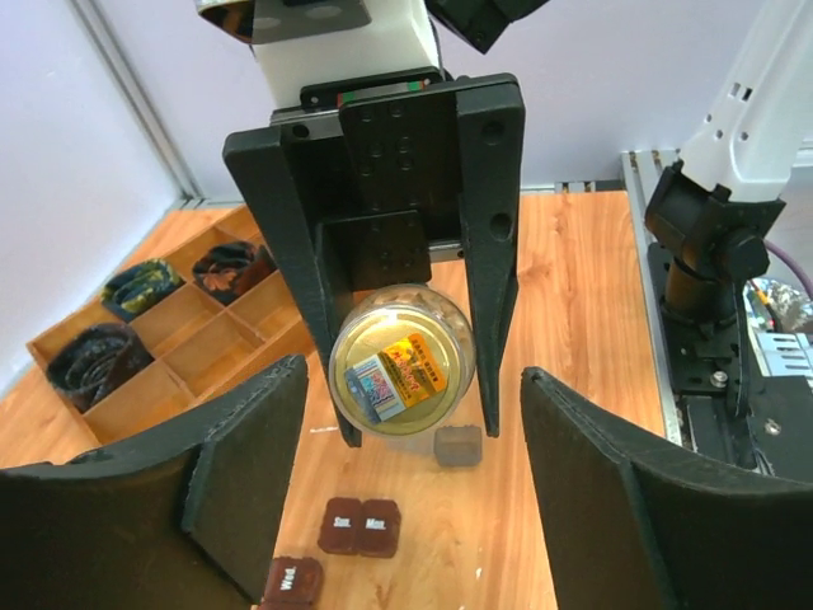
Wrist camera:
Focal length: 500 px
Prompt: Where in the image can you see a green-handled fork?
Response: I can't answer that: there isn't a green-handled fork in the photo.

